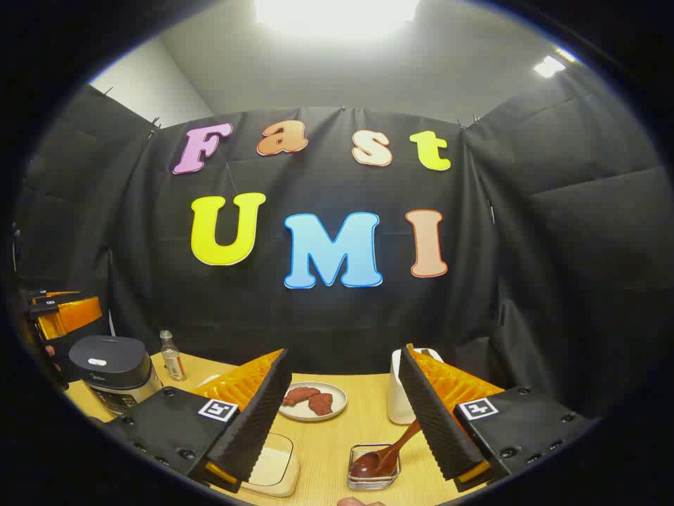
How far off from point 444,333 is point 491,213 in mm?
626

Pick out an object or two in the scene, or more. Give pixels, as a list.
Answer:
- wire holder (373, 473)

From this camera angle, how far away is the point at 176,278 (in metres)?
0.674

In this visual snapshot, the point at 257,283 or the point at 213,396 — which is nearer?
the point at 213,396

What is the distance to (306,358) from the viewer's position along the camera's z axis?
0.708m

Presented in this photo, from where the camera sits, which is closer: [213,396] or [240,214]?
[213,396]

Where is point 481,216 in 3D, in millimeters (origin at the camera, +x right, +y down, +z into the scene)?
(628, -187, 817)

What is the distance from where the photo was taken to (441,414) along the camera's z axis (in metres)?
0.059

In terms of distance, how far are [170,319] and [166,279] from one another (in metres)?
0.178

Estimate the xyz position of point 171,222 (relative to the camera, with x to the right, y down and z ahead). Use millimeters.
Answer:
(-637, -137, 683)

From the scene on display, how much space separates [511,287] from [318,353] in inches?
31.33

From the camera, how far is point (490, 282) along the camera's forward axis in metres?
0.752

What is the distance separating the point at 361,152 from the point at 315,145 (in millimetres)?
200

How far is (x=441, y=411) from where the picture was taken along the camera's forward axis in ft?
0.201

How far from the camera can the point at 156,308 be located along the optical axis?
0.647m

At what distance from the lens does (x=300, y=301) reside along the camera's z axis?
0.736m

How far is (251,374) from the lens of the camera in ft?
0.320
